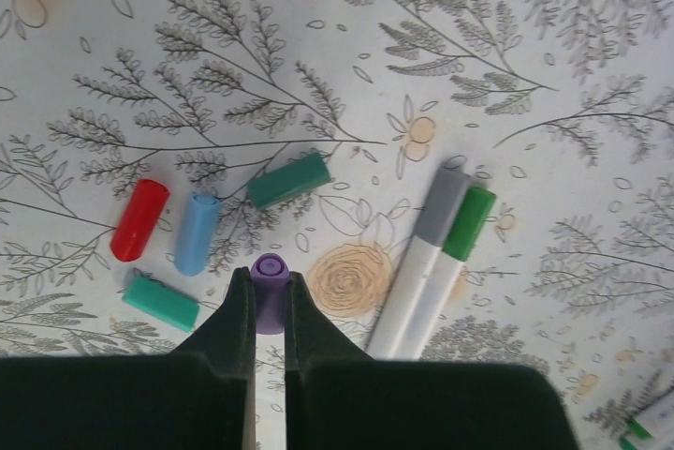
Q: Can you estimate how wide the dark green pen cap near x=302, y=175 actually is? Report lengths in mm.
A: about 11 mm
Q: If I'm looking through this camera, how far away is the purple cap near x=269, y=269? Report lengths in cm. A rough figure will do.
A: about 13 cm
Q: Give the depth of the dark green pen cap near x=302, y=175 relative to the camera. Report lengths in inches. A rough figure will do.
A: about 6 in
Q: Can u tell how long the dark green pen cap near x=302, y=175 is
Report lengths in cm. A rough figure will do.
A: about 3 cm
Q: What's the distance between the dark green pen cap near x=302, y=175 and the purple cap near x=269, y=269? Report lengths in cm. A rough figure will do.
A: about 4 cm
